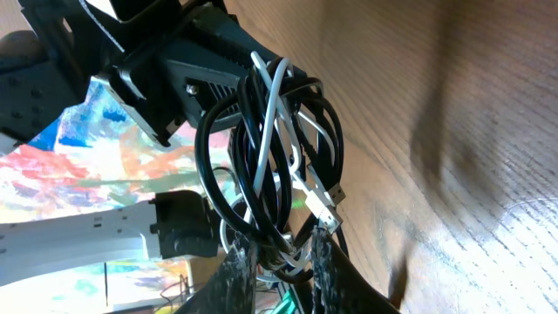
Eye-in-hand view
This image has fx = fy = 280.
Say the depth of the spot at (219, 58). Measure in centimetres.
15.3 centimetres
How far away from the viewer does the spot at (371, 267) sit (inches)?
9.7 inches
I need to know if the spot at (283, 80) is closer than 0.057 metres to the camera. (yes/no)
No
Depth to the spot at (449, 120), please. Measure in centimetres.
17.4 centimetres
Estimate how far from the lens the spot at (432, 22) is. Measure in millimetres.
181 millimetres
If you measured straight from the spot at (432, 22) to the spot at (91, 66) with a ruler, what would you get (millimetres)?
244 millimetres
